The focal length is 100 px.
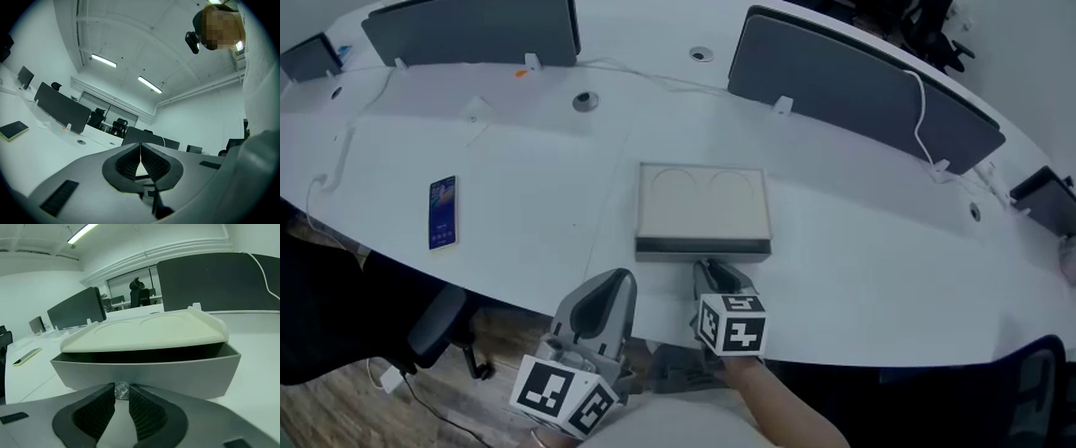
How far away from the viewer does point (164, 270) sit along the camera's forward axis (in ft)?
1.233

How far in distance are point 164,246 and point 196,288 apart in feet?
9.110

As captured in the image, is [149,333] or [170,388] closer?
[170,388]

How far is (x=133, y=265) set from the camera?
2.936 metres

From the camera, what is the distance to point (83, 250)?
2857 mm

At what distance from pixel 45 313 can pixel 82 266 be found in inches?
104.83

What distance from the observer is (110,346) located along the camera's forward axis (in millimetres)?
116

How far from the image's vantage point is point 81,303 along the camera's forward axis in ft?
1.997

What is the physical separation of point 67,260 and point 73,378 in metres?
4.668

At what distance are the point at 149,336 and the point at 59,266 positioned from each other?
4363 millimetres

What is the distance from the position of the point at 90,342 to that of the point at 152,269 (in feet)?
12.387

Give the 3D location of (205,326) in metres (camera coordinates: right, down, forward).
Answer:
(0.086, -0.011, 0.125)

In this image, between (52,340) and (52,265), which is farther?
(52,265)

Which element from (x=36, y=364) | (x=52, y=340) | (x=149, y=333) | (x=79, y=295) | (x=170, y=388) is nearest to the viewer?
(x=170, y=388)

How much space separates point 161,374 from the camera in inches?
4.12

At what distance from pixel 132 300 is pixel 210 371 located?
68.00 inches

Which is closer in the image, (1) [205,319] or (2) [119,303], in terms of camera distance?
(1) [205,319]

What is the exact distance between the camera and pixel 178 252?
2437 millimetres

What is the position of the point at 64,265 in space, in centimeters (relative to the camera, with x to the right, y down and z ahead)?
(-267.2, -265.1, 257.2)

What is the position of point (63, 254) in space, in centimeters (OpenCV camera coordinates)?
(-273.2, -312.3, 245.9)

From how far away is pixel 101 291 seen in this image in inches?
150.47

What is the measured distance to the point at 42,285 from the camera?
6.493 feet

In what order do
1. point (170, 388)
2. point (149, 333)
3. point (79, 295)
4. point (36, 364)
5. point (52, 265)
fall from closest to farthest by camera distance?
1. point (170, 388)
2. point (149, 333)
3. point (36, 364)
4. point (79, 295)
5. point (52, 265)
